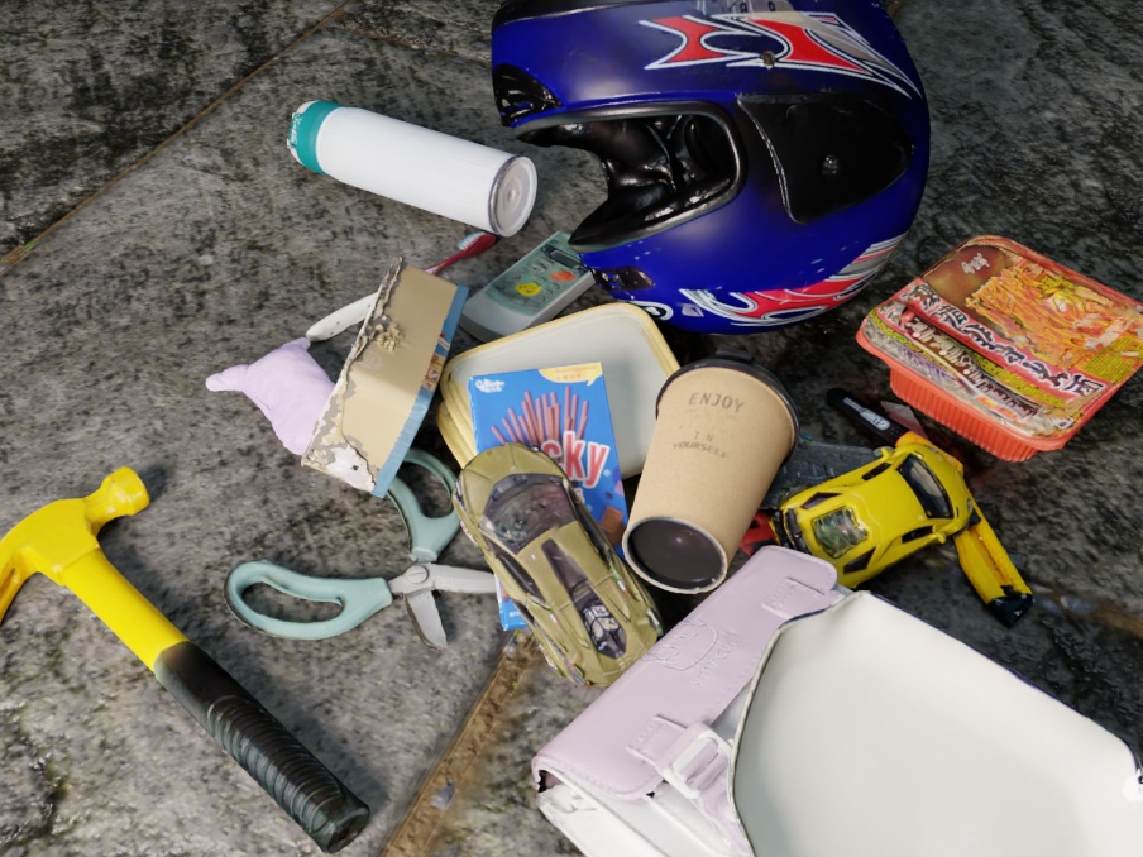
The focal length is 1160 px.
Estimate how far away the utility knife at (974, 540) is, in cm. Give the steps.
Edges: (884, 400), (1018, 621)
Physical size across the line of sight ~ 17.4 cm
Size in pixels = sqrt((1018 - 884)**2 + (621 - 400)**2) = 258 px
Distance = focal length * physical size / size in pixels = 1160 * 17.4 / 258 = 78.2 cm
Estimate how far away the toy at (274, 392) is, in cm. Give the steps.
Edges: (207, 378), (305, 452)
Physical size across the line of sight ~ 8.5 cm
Size in pixels = sqrt((305 - 207)**2 + (452 - 378)**2) = 123 px
Distance = focal length * physical size / size in pixels = 1160 * 8.5 / 123 = 80.2 cm
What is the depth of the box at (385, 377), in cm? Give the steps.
Edges: (435, 275), (344, 482)
Physical size across the line of sight ~ 15.0 cm
Size in pixels = sqrt((435 - 344)**2 + (482 - 275)**2) = 226 px
Distance = focal length * physical size / size in pixels = 1160 * 15.0 / 226 = 77.0 cm
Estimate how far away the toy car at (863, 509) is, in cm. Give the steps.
Edges: (789, 548), (952, 457)
Physical size across the line of sight ~ 11.6 cm
Size in pixels = sqrt((952 - 789)**2 + (548 - 457)**2) = 187 px
Distance = focal length * physical size / size in pixels = 1160 * 11.6 / 187 = 72.0 cm
